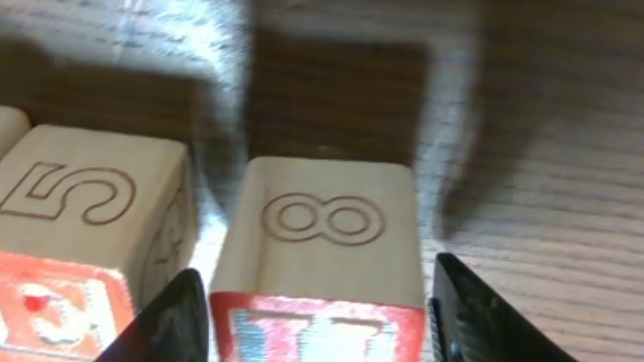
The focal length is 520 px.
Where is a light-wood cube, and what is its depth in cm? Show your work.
Pixel: (318, 300)
Opposite edges: (212, 280), (421, 280)
Size in the image = 421 − 212 = 209 px
Actual size ≈ 3.0 cm
Distance = focal length × actual size / size in the image = 520 × 3.0 / 209 = 7.5 cm
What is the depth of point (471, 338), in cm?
7.2
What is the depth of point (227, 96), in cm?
8.9
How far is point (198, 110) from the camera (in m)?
0.091
